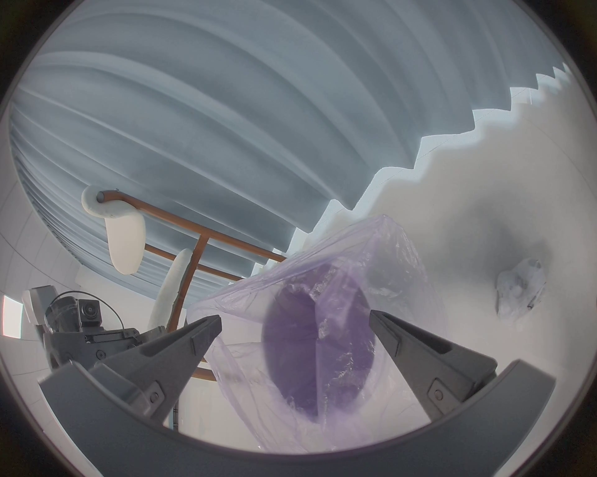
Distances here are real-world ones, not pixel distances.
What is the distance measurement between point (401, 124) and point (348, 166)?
18.6 cm

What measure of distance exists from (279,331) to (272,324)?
1.7 cm

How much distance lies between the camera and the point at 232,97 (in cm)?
25.8

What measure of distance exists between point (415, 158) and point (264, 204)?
19.04 inches

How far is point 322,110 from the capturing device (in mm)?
344

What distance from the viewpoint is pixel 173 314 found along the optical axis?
334 millimetres

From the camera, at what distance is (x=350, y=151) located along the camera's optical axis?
0.42 m

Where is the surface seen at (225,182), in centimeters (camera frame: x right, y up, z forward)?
(-21.6, 17.2, 44.2)

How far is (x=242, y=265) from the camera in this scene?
0.87 meters

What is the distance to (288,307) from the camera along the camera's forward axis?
262mm

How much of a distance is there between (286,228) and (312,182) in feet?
0.82

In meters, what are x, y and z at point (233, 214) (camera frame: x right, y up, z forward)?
(-0.252, 0.098, 0.598)

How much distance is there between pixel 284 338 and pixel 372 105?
48.9 cm

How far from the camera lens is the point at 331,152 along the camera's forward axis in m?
0.40

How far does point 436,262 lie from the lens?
0.28m

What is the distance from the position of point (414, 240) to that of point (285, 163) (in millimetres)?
430

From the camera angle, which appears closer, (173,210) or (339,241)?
(339,241)

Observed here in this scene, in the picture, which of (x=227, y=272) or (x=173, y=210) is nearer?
(x=173, y=210)

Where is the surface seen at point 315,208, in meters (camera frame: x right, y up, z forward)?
(0.067, 0.117, 0.604)

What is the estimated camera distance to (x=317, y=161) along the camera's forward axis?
395 millimetres

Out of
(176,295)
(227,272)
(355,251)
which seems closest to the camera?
(355,251)

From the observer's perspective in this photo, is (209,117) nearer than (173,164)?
Yes

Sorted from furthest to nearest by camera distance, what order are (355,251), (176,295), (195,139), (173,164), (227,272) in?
(227,272)
(173,164)
(195,139)
(176,295)
(355,251)
